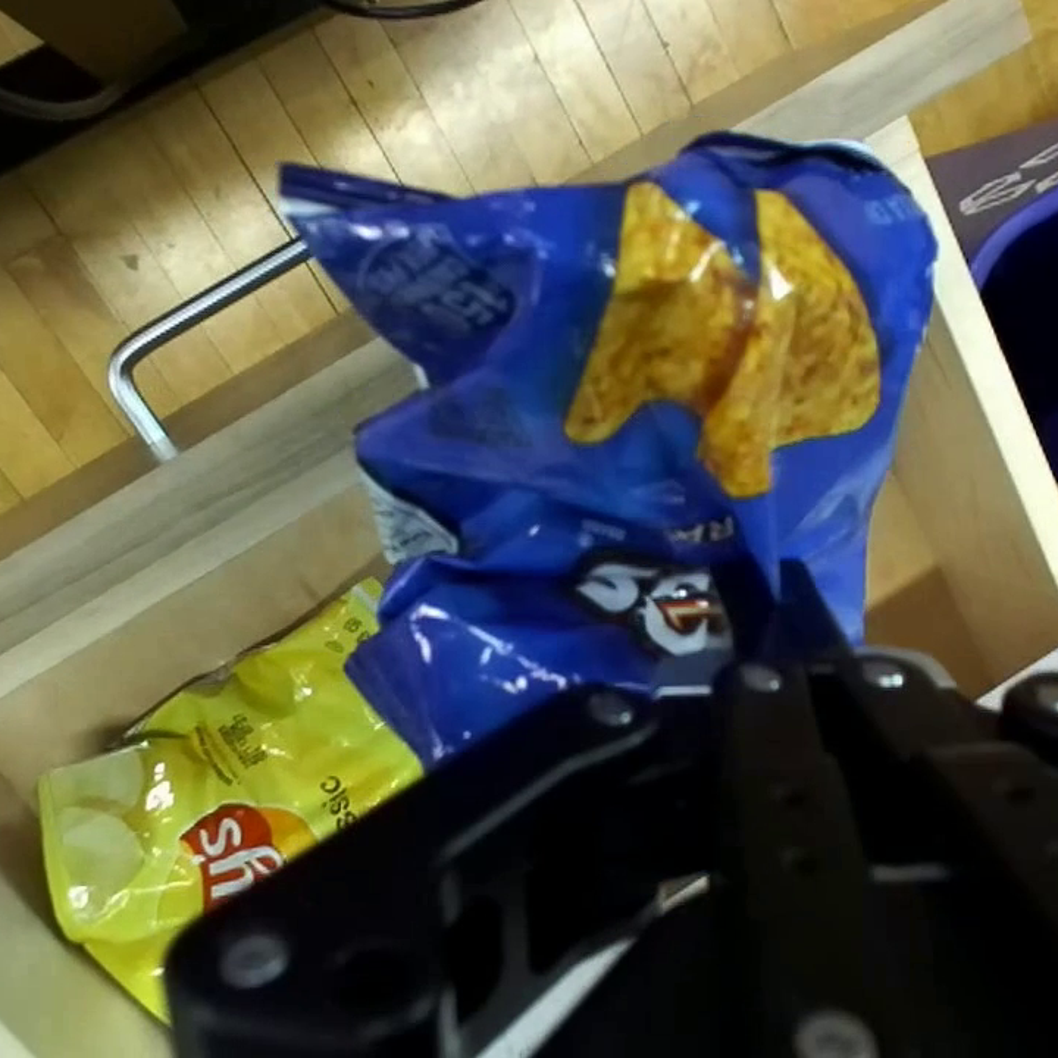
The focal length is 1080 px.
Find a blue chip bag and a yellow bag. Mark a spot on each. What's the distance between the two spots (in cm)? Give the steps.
Blue chip bag: at (651, 325), depth ≈ 13.2 cm
Yellow bag: at (253, 766), depth ≈ 36.1 cm
Offset across the image ≈ 15.5 cm
Depth offset = 36.1 - 13.2 = 22.9 cm
Distance = √(offset across the image² + depth offset²) = √(15.5² + 22.9²) = 27.7 cm
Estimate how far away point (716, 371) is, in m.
0.135
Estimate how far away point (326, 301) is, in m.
1.007
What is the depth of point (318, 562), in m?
0.386
